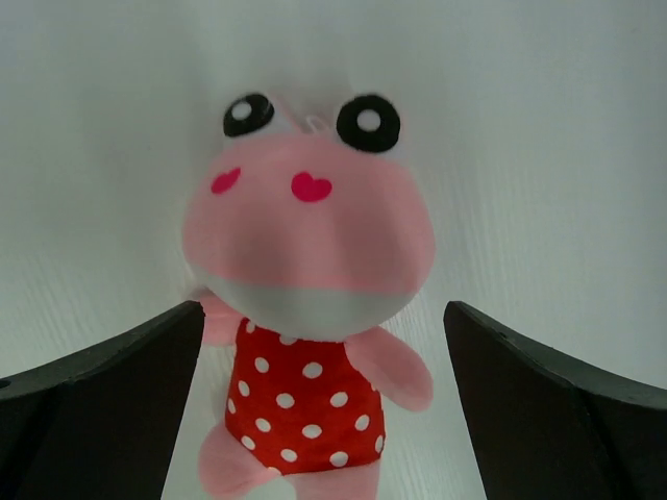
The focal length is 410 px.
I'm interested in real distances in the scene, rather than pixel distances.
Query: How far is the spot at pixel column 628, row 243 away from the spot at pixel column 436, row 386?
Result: 16.3 cm
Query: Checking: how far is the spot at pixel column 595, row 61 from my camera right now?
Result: 25.0 cm
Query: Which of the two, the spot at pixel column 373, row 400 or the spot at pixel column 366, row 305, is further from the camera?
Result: the spot at pixel column 373, row 400
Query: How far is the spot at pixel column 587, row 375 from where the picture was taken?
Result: 8.2 cm
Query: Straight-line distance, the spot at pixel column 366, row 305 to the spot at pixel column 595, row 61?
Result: 22.1 cm
